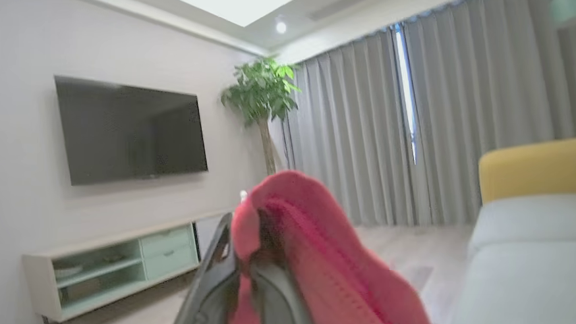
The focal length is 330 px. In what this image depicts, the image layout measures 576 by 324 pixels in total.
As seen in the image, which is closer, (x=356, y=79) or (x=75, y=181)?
(x=75, y=181)

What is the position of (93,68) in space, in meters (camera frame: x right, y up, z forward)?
(-1.400, 0.681, 2.244)

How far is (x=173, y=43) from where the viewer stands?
2930 millimetres

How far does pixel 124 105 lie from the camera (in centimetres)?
229.4

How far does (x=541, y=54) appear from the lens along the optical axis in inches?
115.39

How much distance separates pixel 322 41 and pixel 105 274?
319.8 centimetres

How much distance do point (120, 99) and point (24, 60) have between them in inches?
24.29

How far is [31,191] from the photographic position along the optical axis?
1755 mm

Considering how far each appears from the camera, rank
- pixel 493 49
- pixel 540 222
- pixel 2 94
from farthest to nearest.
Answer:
pixel 493 49 → pixel 2 94 → pixel 540 222

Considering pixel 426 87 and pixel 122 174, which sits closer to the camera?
pixel 122 174

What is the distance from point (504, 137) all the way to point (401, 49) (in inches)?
49.26

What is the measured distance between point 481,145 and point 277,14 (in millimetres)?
2268

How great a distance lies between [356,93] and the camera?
3.715 meters

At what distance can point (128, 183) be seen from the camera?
229.9cm

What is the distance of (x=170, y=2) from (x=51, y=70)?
1233mm

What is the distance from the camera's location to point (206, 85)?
3.183m

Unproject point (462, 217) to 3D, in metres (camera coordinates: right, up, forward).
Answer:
(1.617, -0.528, 3.211)

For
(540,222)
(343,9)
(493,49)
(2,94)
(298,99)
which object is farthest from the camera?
(298,99)

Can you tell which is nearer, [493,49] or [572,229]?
[572,229]

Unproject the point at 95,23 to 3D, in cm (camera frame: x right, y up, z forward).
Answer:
(-141.9, 103.6, 233.2)

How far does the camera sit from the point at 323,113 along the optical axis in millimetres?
3911

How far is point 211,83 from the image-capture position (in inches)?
128.10

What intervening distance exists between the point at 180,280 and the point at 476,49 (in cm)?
322.4
